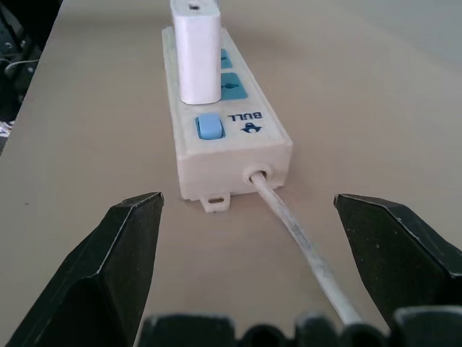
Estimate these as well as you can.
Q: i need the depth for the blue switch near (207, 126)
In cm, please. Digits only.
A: 14.6
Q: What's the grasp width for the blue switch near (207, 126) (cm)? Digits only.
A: 1.3
